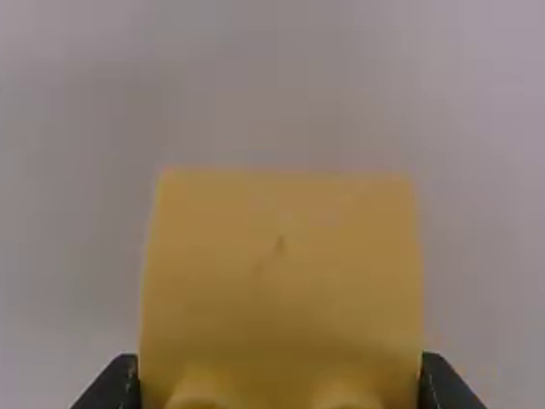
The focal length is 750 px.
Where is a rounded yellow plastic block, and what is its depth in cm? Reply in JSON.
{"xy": [283, 277], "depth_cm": 8.2}
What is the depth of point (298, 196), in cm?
9.0
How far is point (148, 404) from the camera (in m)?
0.082
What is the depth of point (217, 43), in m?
0.135
